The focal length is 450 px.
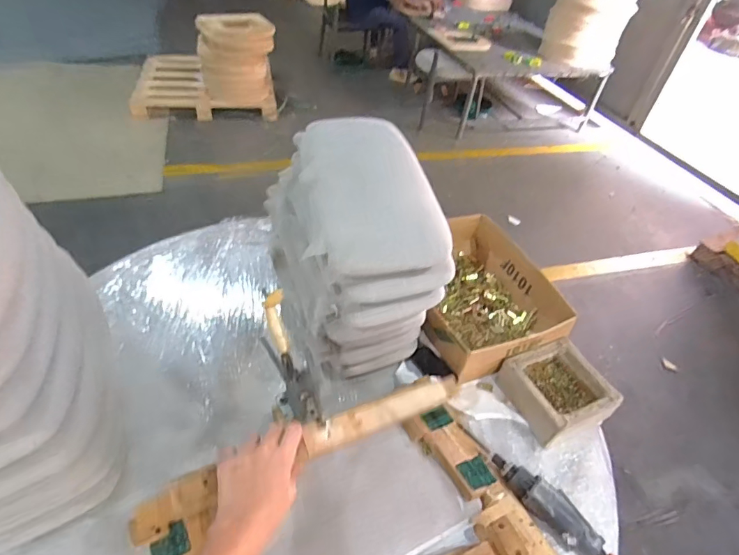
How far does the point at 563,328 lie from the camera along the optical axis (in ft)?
3.098

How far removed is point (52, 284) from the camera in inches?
24.58

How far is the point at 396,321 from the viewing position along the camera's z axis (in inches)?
30.41

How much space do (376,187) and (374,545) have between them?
57.3cm

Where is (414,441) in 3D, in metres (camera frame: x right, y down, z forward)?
(0.078, 0.283, 0.777)

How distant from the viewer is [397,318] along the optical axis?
76.2cm

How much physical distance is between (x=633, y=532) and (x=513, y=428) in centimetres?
95.7

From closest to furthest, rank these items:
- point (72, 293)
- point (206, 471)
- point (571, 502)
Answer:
point (206, 471)
point (72, 293)
point (571, 502)

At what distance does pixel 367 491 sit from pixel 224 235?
2.539ft

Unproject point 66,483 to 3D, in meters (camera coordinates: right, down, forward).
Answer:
(-0.408, 0.278, 0.607)

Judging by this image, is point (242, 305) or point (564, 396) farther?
point (242, 305)

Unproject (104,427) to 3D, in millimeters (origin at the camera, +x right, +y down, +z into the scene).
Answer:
(-383, 217, 649)

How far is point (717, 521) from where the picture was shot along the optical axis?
4.967 ft

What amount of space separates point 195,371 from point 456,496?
0.537m

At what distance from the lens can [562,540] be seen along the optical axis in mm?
727

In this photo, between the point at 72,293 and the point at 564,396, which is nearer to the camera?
the point at 72,293

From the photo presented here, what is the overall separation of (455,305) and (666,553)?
111.3 cm

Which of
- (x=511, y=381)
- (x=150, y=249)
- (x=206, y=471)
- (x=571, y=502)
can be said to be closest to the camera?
(x=206, y=471)

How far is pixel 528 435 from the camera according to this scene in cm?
86.2

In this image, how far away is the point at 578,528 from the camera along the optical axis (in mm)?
721

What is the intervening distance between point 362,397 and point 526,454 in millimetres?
322

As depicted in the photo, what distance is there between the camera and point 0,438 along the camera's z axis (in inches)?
19.11

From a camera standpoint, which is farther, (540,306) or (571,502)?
(540,306)
